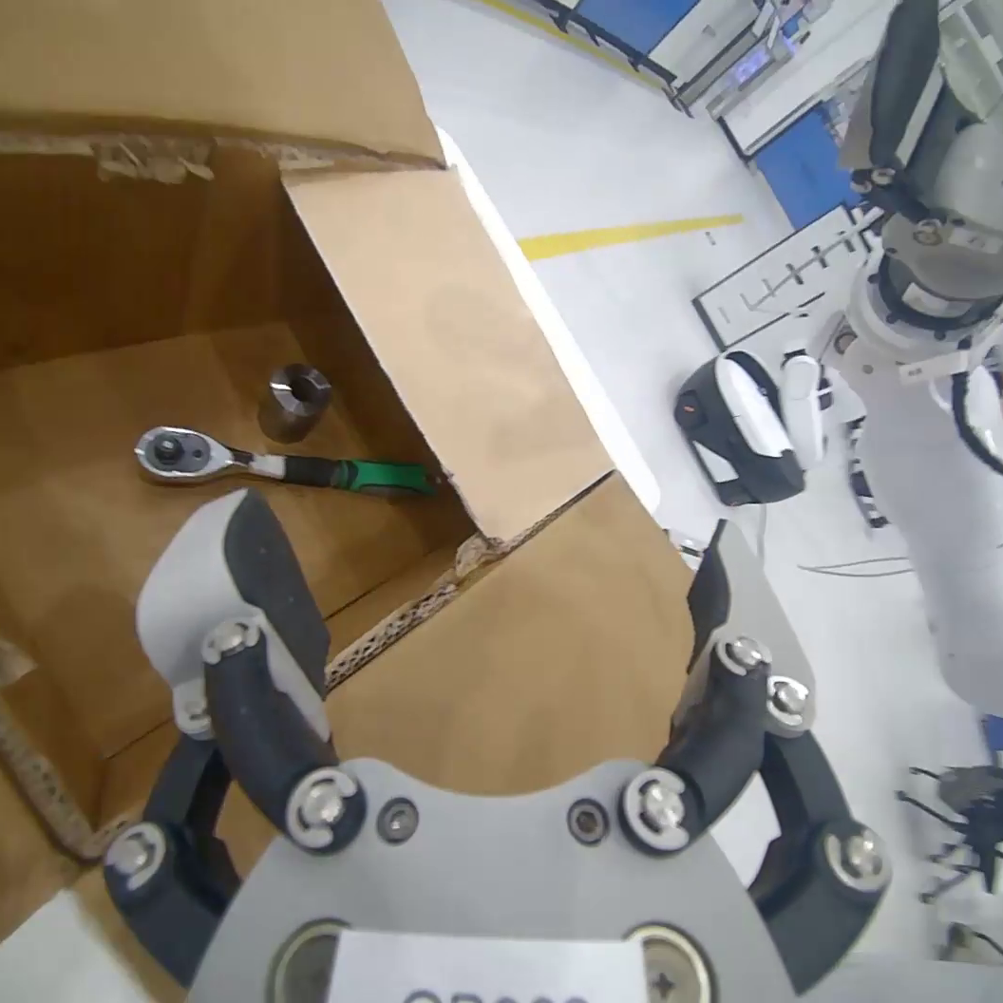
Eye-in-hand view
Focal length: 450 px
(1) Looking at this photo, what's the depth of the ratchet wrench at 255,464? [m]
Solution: The estimated depth of the ratchet wrench at 255,464 from the camera is 0.296 m.
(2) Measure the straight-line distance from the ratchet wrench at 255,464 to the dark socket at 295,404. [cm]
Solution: The segment joining the ratchet wrench at 255,464 and the dark socket at 295,404 has a length of 4.8 cm.
